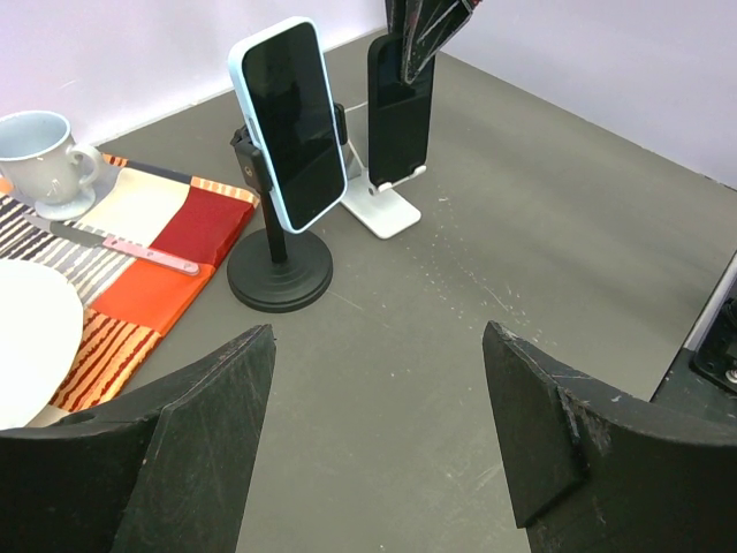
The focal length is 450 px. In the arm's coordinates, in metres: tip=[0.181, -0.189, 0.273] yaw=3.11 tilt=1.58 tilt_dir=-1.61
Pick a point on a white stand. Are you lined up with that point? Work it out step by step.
White stand: pixel (380, 207)
Spot straight below the gripper: (362, 519)
Gap right in the image: about 0.014 m
Gap up in the image: about 0.343 m
Image right, in the arm's axes = (cos(yaw), sin(yaw)) = (cos(3.11), sin(3.11)) = (-1.000, 0.032)
Image up, in the arm's axes = (-sin(yaw), cos(yaw)) = (-0.032, -1.000)
Move = gap right * image right + gap up * image up = 0.014 * (-1.000, 0.032) + 0.343 * (-0.032, -1.000) = (-0.025, -0.343) m
Target = tip + move = (0.181, -0.189) + (-0.025, -0.343) = (0.156, -0.532) m
Length of the move = sqrt((-0.025)^2 + (-0.343)^2) = 0.344 m
Lined up (within 0.02 m)? 0.344 >= 0.02, so no
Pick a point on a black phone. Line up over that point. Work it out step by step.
Black phone: pixel (400, 106)
Spot straight below the gripper: (362, 519)
Gap right in the image: about 0.026 m
Gap up in the image: about 0.323 m
Image right, in the arm's axes = (cos(yaw), sin(yaw)) = (cos(3.11), sin(3.11)) = (-1.000, 0.032)
Image up, in the arm's axes = (-sin(yaw), cos(yaw)) = (-0.032, -1.000)
Move = gap right * image right + gap up * image up = 0.026 * (-1.000, 0.032) + 0.323 * (-0.032, -1.000) = (-0.036, -0.322) m
Target = tip + move = (0.181, -0.189) + (-0.036, -0.322) = (0.145, -0.511) m
Length of the move = sqrt((-0.036)^2 + (-0.322)^2) = 0.324 m
Lined up before moving (within 0.02 m)? 0.324 >= 0.02, so no
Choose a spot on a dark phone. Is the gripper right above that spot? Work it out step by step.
Dark phone: pixel (282, 68)
Spot straight below the gripper: (362, 519)
Gap right in the image: about -0.064 m
Gap up in the image: about 0.219 m
Image right, in the arm's axes = (cos(yaw), sin(yaw)) = (cos(3.11), sin(3.11)) = (-1.000, 0.032)
Image up, in the arm's axes = (-sin(yaw), cos(yaw)) = (-0.032, -1.000)
Move = gap right * image right + gap up * image up = -0.064 * (-1.000, 0.032) + 0.219 * (-0.032, -1.000) = (0.057, -0.221) m
Target = tip + move = (0.181, -0.189) + (0.057, -0.221) = (0.238, -0.410) m
Length of the move = sqrt(0.057^2 + (-0.221)^2) = 0.228 m
Lined up (within 0.02 m)? 0.228 >= 0.02, so no
